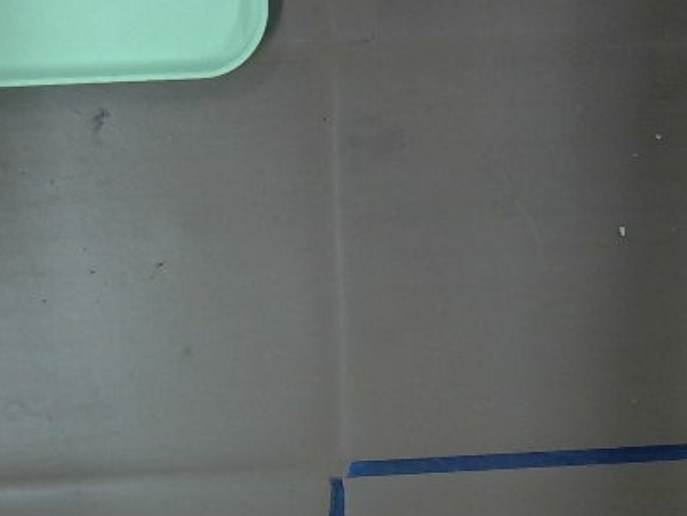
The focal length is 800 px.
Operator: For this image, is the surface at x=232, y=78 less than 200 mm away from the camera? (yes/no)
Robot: no
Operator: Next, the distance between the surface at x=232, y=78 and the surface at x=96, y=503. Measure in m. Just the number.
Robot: 0.258
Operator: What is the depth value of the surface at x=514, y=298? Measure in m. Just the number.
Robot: 0.450
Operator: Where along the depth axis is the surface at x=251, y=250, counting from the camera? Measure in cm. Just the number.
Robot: 43.4
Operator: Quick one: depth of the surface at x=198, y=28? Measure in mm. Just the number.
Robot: 403
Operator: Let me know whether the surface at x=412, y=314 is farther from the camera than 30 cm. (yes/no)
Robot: yes
